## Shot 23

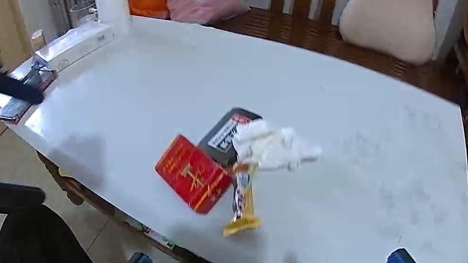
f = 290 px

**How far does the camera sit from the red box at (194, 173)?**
about 32.1 centimetres

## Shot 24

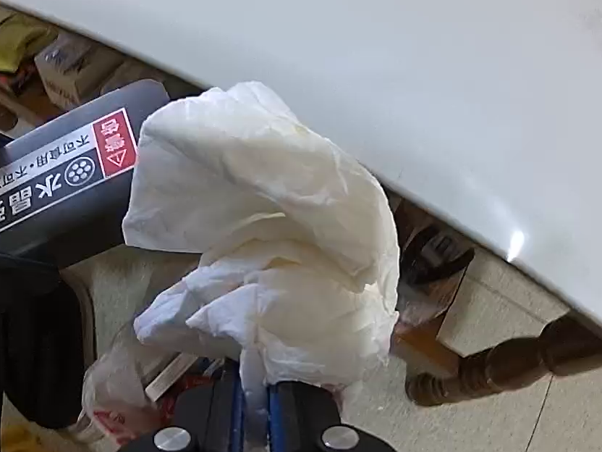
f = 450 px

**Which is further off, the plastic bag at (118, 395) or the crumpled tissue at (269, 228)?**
the plastic bag

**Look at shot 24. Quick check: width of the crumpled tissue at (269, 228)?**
about 6.9 centimetres

